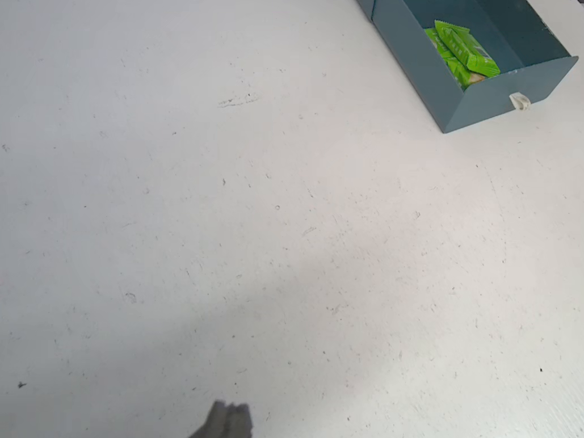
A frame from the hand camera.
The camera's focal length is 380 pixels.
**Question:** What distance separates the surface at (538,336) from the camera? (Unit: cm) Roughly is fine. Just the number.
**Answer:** 30

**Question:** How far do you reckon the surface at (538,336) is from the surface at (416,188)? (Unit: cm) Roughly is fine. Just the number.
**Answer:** 17

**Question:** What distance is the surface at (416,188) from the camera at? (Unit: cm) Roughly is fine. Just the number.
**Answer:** 36

